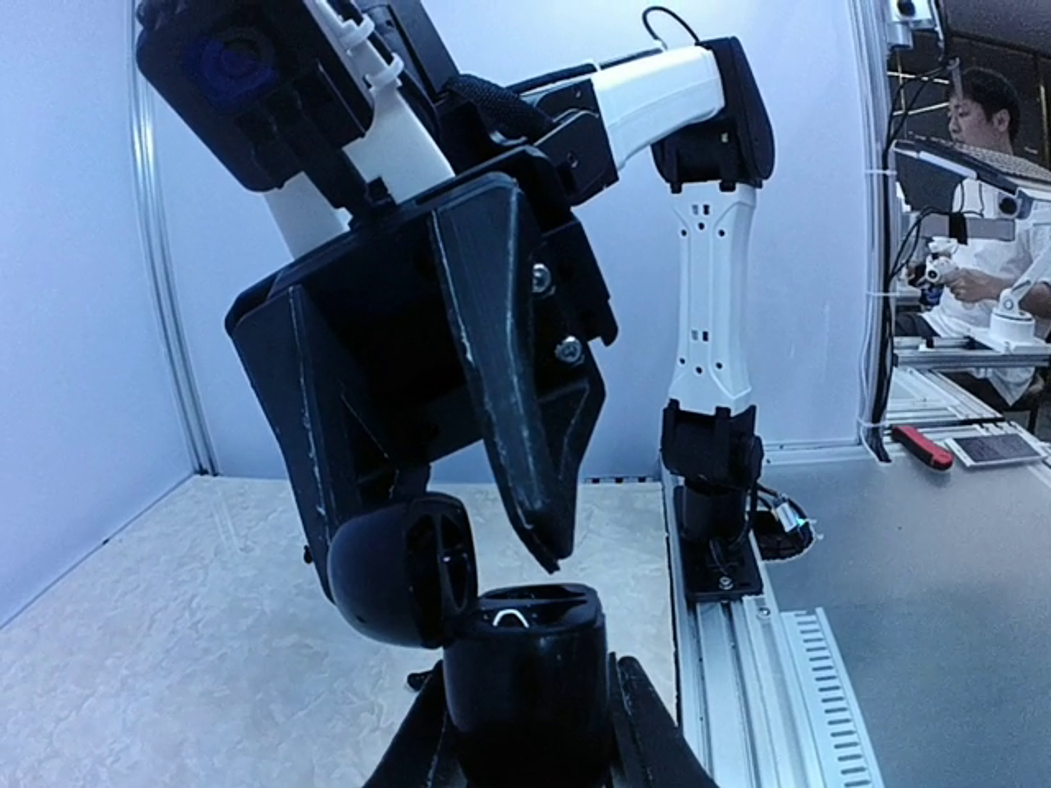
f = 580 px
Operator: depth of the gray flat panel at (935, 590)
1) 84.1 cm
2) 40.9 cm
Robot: 2
